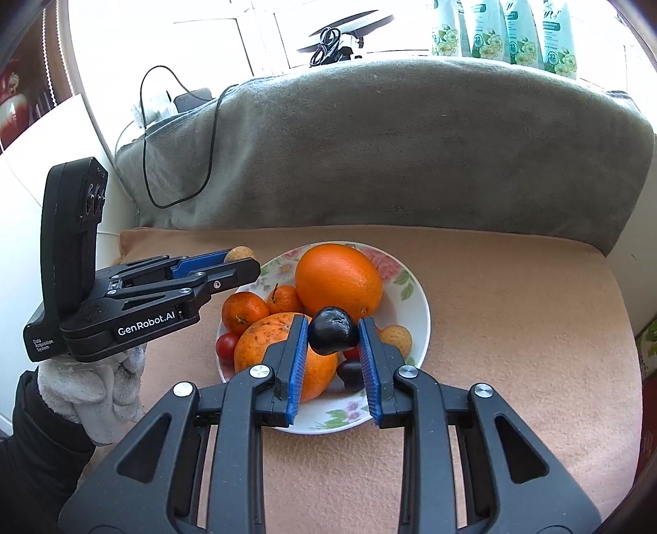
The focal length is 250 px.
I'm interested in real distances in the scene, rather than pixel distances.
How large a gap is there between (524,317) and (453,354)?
78 millimetres

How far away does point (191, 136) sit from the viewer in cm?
25.2

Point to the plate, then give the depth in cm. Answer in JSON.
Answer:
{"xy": [415, 304], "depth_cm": 18.9}

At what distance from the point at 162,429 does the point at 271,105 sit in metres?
0.245

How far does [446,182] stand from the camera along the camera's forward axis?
0.703ft

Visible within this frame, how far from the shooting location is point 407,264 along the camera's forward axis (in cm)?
24.3

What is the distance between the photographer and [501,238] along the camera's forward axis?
0.230m

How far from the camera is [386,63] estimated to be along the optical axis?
15.7 cm

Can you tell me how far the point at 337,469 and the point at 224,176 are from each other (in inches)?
12.40

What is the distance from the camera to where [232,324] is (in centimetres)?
19.1

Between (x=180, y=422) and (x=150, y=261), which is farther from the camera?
(x=150, y=261)

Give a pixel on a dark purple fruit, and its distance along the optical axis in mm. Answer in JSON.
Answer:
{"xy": [332, 335], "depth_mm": 113}

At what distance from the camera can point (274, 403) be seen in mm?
67

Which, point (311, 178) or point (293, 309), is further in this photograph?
point (311, 178)

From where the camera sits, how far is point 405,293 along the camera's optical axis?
20.0cm

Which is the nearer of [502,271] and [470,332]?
[470,332]

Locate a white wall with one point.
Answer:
[25, 180]

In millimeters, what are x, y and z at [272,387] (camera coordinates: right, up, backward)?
(-19, -42, -74)

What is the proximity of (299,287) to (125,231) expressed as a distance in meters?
0.462

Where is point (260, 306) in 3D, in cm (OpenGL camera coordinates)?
(-5.6, -3.8, -19.9)
